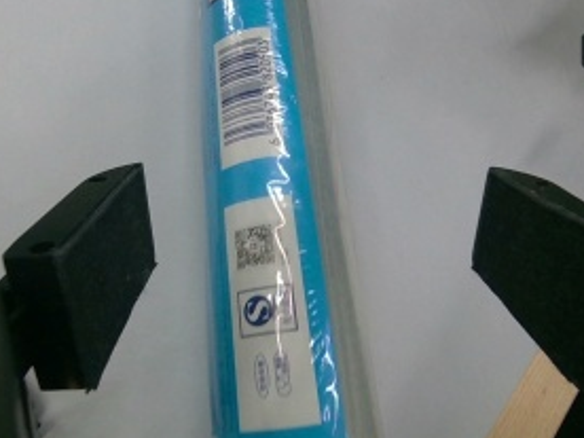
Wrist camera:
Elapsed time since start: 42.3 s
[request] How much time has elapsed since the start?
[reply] 42.3 seconds have elapsed since the start.
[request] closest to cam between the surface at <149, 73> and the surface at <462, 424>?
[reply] surface at <462, 424>
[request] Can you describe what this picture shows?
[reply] A long, shiny blue package with white label panels lies on a pale surface between two black gripper fingers. The labels carry a barcode, a square code and a dark blue logo. A piece of light wood shows at the lower right.
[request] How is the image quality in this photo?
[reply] The image is a little soft and grainy, with bright glare on the shiny plastic wrapping.
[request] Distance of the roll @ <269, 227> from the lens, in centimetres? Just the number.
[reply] 16.0
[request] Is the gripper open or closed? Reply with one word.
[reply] Open
